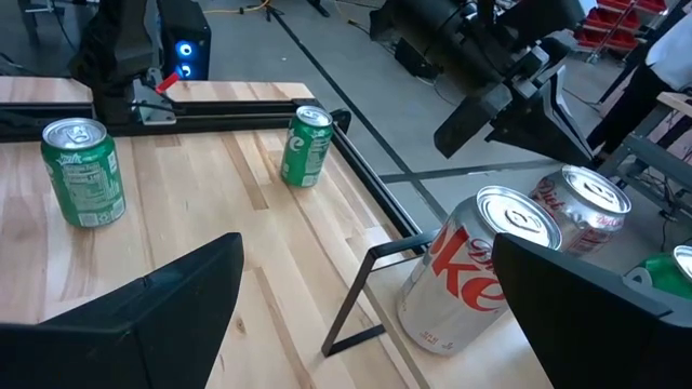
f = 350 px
[request] Which of the spot at pixel (x=268, y=19) or the spot at pixel (x=43, y=17) is the shorter distance from the camera?
[reply] the spot at pixel (x=43, y=17)
[request] Which has the lower depth value, the spot at pixel (x=541, y=187) or the spot at pixel (x=631, y=222)?
[reply] the spot at pixel (x=541, y=187)
[request] Now find how far the spot at pixel (x=631, y=222) is from the spot at pixel (x=390, y=94).
[reply] 6.5 feet
[request] Which of the two, the spot at pixel (x=211, y=309) or the spot at pixel (x=390, y=94), is further from the camera?
[reply] the spot at pixel (x=390, y=94)
[request] how far apart the spot at pixel (x=541, y=187) and the spot at pixel (x=268, y=19)
[reply] 12.4 feet
[request] Report the depth value at the spot at pixel (x=496, y=284).
[reply] 0.7 feet
